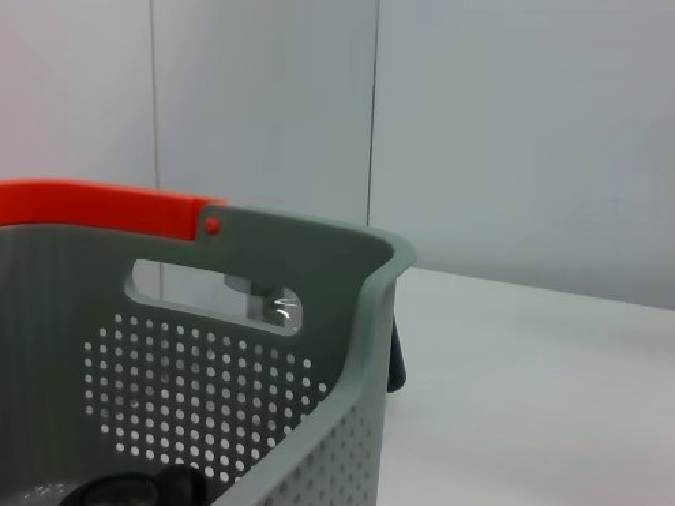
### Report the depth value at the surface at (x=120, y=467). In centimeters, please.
The surface at (x=120, y=467) sits about 49.0 centimeters away.

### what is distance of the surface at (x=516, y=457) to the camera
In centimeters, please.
57.3 centimeters.

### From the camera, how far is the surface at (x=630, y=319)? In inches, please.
Estimated at 32.6 inches.

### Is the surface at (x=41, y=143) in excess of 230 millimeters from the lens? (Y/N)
Y

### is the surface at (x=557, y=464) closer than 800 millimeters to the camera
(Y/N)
Y

